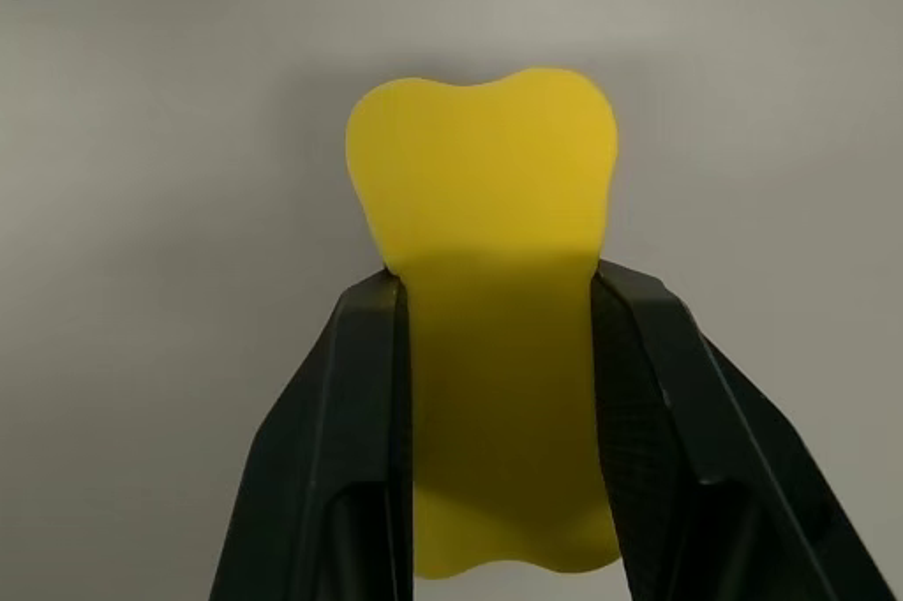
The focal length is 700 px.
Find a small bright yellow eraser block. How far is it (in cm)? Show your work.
Location: (485, 316)
Opposite edges: (479, 85), (498, 559)
Apparent size = √((498 − 479)² + (559 − 85)²) = 474 px
Physical size ≈ 6.1 cm
Depth = focal length × physical size / apparent size = 700 × 6.1 / 474 = 9.0 cm
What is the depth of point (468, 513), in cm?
8.8
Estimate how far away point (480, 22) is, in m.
0.129
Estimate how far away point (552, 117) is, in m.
0.094
